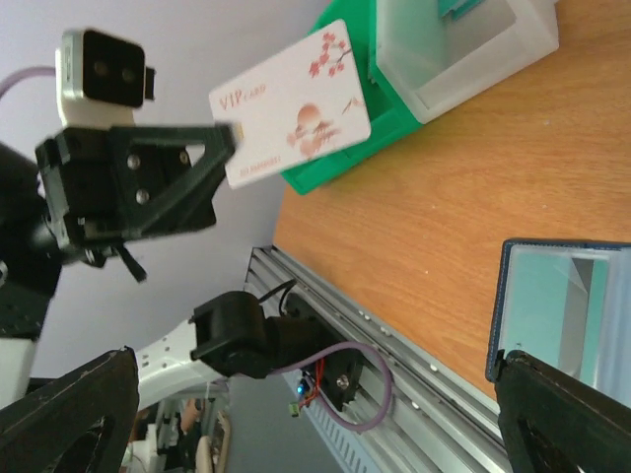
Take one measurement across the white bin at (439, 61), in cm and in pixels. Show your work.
Physical size ≈ 12.0 cm
Edges: (377, 61), (534, 61)
Size in pixels = 534 - 377 = 157 px
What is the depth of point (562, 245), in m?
0.25
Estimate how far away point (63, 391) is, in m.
0.07
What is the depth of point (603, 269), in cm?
22.0
